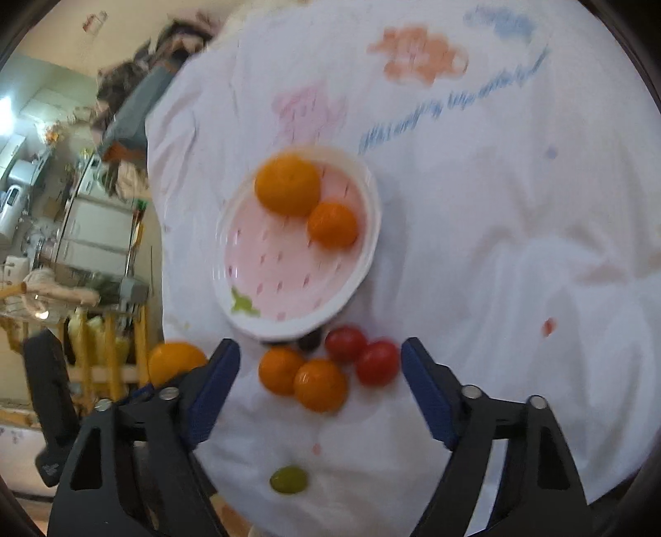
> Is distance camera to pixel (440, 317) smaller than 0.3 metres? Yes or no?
Yes.
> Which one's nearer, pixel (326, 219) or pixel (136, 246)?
Pixel (326, 219).
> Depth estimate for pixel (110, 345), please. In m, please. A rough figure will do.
1.13 metres.
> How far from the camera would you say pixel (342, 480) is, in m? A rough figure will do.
0.16 metres.
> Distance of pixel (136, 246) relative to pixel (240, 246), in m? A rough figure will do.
2.37 metres.
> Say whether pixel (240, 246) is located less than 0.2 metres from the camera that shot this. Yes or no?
No.
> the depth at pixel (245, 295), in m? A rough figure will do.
0.26 metres.
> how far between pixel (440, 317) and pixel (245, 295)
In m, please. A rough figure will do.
0.19 metres.
